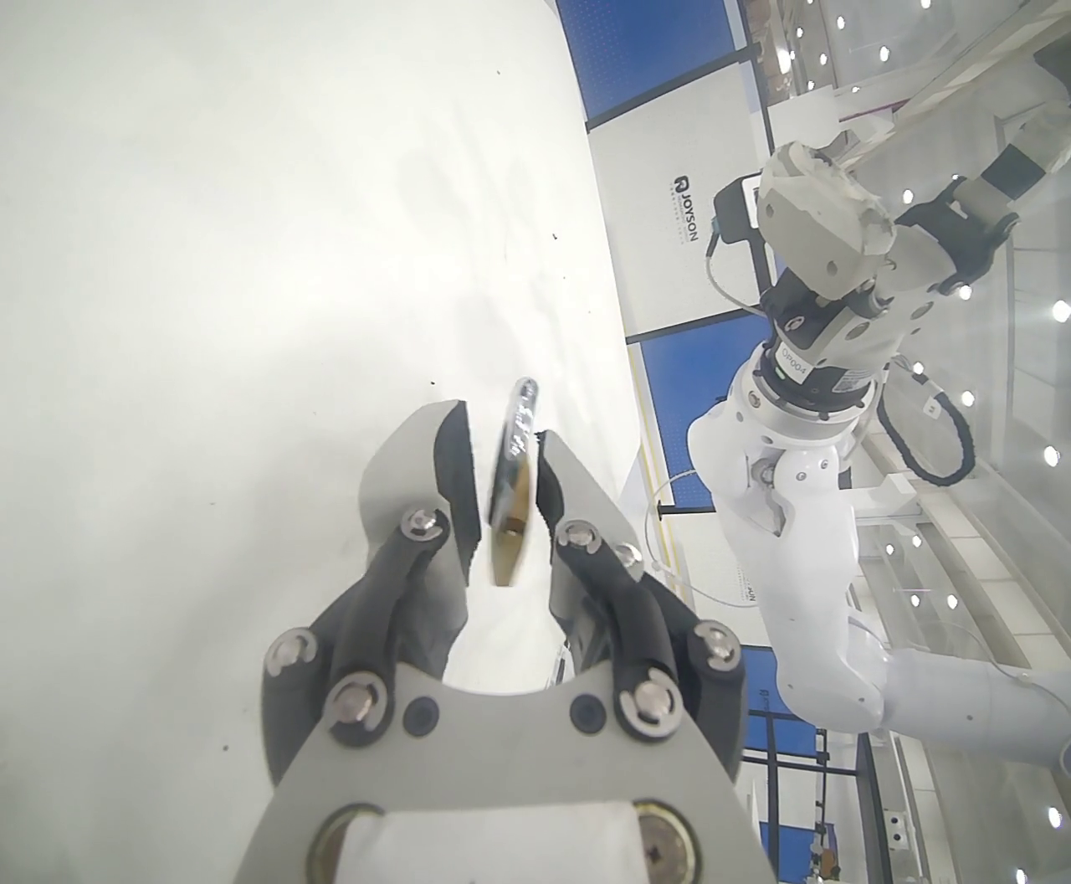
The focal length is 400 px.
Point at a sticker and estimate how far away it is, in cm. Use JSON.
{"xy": [790, 360], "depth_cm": 23.1}
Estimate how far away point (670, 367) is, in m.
3.101
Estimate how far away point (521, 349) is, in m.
0.297
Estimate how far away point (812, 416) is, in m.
0.244
